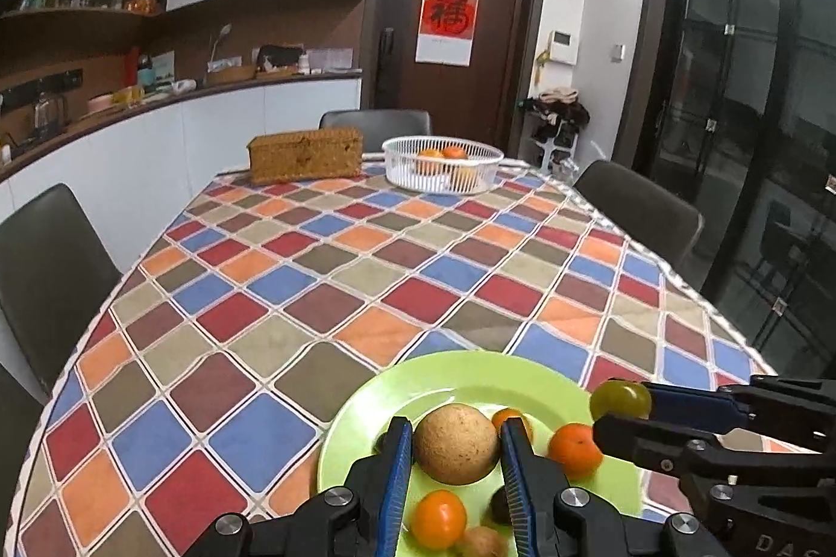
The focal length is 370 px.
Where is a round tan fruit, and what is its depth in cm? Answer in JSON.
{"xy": [455, 443], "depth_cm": 10.9}
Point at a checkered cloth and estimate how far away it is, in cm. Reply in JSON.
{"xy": [340, 262], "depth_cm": 44.9}
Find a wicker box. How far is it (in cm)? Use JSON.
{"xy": [307, 155], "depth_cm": 68.0}
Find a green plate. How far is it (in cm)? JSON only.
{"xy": [460, 374], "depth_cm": 30.0}
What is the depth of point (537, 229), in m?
0.609
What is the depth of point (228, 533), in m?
0.060
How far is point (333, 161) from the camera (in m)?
0.709
